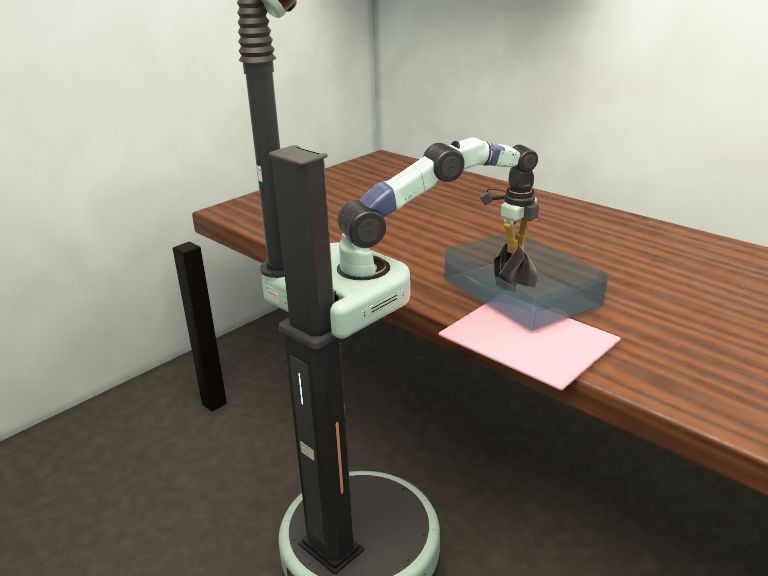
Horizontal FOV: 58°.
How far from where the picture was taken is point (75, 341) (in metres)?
2.553

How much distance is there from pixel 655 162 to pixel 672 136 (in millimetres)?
111

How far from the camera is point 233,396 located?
2.656 m

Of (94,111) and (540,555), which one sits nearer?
(540,555)

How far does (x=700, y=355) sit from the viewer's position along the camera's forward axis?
151.4 centimetres

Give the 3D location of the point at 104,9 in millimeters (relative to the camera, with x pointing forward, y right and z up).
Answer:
(2264, -921, 918)

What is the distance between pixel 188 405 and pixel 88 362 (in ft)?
1.365

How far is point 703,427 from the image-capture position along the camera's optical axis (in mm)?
1302

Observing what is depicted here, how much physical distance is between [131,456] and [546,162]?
6.281 ft

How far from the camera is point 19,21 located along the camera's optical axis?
6.870ft

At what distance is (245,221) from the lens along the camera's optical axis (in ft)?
7.467

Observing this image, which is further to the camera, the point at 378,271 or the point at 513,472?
the point at 513,472

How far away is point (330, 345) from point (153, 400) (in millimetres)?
1492

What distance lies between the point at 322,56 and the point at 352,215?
179.9 centimetres

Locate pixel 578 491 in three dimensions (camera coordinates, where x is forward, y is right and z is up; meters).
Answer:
(2.167, 0.614, -0.642)

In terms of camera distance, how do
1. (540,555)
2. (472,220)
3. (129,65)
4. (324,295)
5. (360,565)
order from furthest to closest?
(129,65)
(472,220)
(540,555)
(360,565)
(324,295)

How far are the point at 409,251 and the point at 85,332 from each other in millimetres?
1337

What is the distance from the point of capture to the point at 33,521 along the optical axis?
2120mm

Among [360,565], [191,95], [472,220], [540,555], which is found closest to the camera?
[360,565]

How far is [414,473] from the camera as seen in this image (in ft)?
7.409

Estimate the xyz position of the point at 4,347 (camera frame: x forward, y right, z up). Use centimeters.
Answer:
(236.7, -130.8, -20.5)

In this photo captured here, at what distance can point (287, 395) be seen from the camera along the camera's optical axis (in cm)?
265.2
